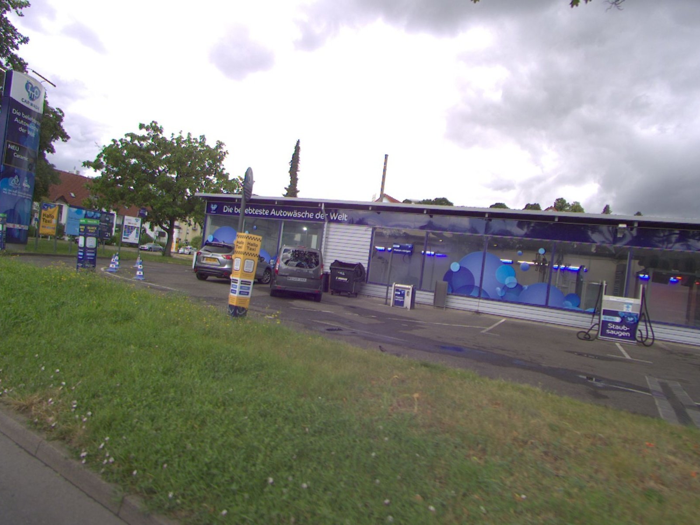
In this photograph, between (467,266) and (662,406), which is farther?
(467,266)

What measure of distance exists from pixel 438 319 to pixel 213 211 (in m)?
14.5

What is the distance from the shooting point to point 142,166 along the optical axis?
36.7 meters

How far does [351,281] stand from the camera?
18200 mm

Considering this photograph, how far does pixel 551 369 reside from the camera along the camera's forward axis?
775 cm

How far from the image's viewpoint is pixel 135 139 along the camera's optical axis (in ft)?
103

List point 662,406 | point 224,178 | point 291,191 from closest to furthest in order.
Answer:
point 662,406
point 224,178
point 291,191

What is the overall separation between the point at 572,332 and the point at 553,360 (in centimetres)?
692

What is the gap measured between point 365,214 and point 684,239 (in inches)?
469

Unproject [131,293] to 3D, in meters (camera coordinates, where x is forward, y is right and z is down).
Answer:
(8.06, -4.02, 0.56)

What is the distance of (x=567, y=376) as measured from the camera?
7.33m

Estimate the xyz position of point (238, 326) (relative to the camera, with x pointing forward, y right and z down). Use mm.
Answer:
(6490, -1672, 919)

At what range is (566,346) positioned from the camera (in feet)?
37.2

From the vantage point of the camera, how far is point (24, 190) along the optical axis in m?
19.4

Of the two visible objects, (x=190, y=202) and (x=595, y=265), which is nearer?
(x=595, y=265)

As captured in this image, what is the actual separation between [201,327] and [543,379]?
516cm

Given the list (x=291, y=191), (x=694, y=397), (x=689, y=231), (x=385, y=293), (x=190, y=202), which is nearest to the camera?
(x=694, y=397)

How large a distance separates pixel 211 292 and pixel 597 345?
1187 cm

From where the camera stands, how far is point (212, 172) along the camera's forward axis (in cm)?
3637

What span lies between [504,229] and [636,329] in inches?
228

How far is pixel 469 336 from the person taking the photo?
1099 cm

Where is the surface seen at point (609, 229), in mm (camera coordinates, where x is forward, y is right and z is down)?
(15335, 9357, -1163)

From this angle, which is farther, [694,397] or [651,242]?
[651,242]
